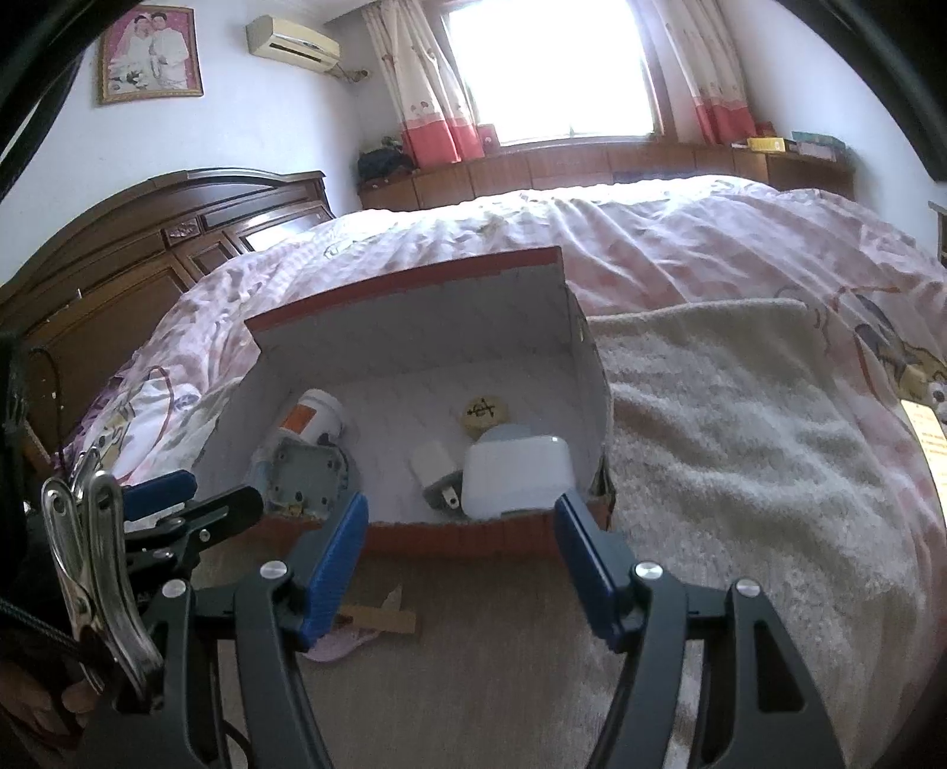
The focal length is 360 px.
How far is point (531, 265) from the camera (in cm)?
22.2
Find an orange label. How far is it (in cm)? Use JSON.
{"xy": [299, 419], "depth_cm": 23.5}
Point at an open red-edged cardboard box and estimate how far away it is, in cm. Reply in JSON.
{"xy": [415, 320], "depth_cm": 27.0}
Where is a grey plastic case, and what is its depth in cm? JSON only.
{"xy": [305, 480], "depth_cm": 21.8}
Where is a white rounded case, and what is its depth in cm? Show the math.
Location: (518, 480)
Edges: (463, 477), (571, 460)
Apparent size = √((571 − 463)² + (477 − 460)²) = 109 px
True size ≈ 5.3 cm
Depth = focal length × true size ÷ apparent size = 360 × 5.3 ÷ 109 = 17.5 cm
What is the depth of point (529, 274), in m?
0.227
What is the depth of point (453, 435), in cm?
24.1
